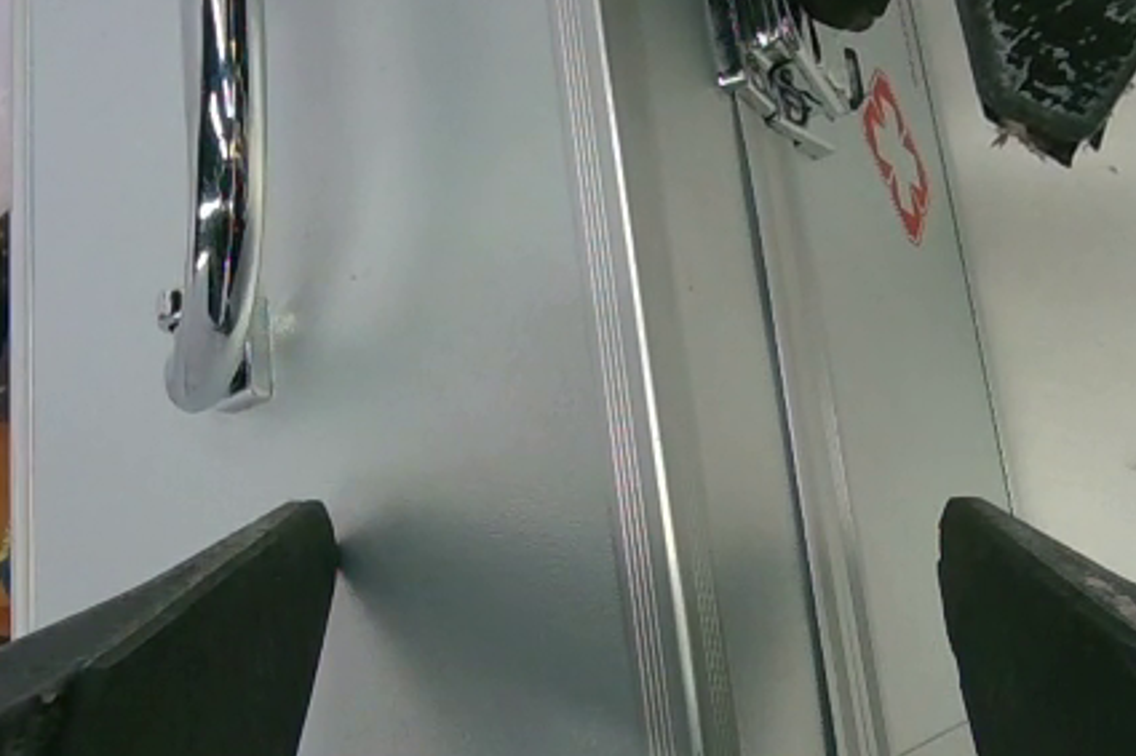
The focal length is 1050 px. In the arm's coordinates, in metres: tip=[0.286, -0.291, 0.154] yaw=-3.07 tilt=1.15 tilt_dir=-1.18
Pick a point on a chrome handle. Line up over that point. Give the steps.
Chrome handle: pixel (212, 121)
Where the gripper would land: (633, 522)
Gap right in the picture ≈ -0.044 m
Gap up in the picture ≈ 0.057 m
Picture right, in the arm's axes = (cos(yaw), sin(yaw)) = (cos(-3.07), sin(-3.07)) = (-0.997, -0.072)
Picture up, in the arm's axes = (-sin(yaw), cos(yaw)) = (0.072, -0.997)
Move = gap right × picture right + gap up × picture up = -0.044 × (-0.997, -0.072) + 0.057 × (0.072, -0.997) = (0.048, -0.054) m
Goal = tip + move = (0.286, -0.291) + (0.048, -0.054) = (0.334, -0.345) m
Length of the move = √(0.048² + (-0.054)²) = 0.072 m
Lined up before moving (within 0.02 m)? 0.072 ≥ 0.02, so no
